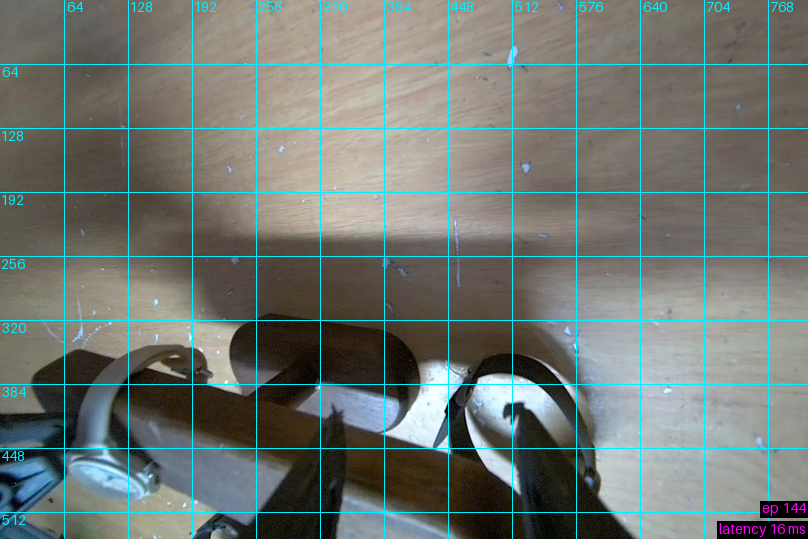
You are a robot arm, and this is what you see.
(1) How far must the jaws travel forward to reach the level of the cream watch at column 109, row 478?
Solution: 1.6 centimetres
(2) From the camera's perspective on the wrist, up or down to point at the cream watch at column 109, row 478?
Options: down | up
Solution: down
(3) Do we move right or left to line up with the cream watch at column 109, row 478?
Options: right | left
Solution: left
